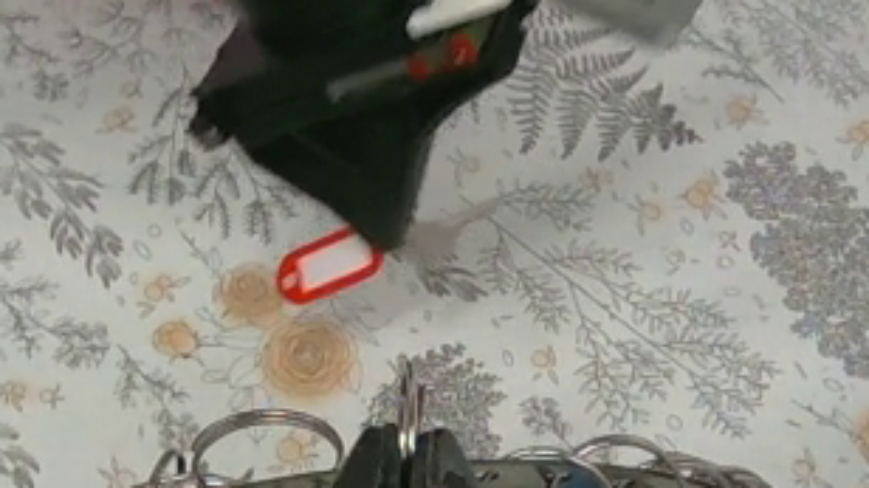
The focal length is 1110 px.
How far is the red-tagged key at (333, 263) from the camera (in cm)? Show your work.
Real size: about 3.8 cm
Edge pixels: (281, 287), (369, 248)
Apparent size = sqrt((369 - 281)^2 + (287 - 248)^2) = 96 px
Depth = focal length * real size / apparent size = 1110 * 3.8 / 96 = 43.9 cm
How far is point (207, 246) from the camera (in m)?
0.500
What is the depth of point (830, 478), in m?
0.457
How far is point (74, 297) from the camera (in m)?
0.485
